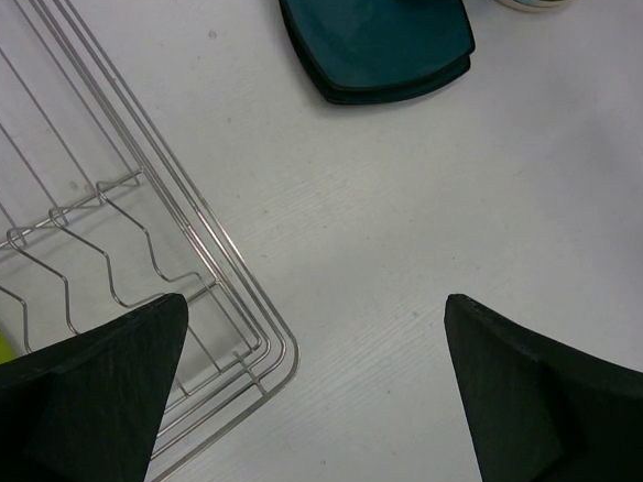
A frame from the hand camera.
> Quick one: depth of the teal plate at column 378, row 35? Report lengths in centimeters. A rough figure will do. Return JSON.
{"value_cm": 41}
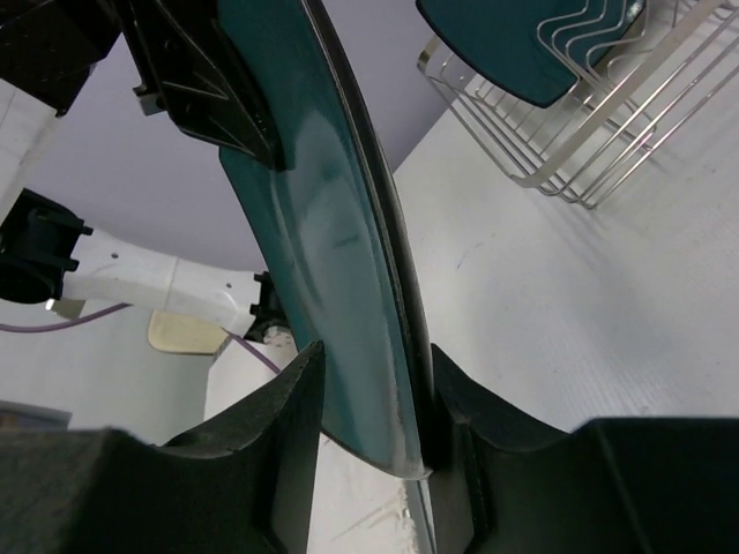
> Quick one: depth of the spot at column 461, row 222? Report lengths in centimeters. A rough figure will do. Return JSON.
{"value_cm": 55}
